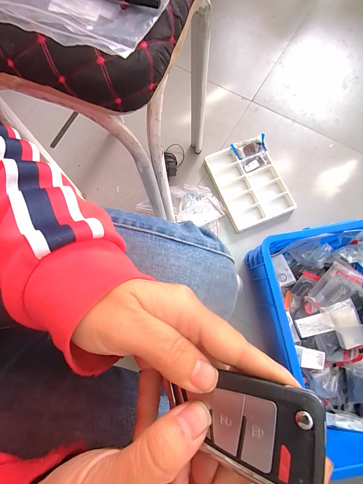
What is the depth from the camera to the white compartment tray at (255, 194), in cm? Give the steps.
Opposite edges: (230, 147), (264, 222)
True size parallel to the image plane ≈ 24.0 cm
Size in the image = √((264 − 230)² + (222 − 147)²) = 82 px
Focal length ≈ 240 px
Depth = focal length × true size ÷ size in the image = 240 × 24.0 ÷ 82 = 70.2 cm
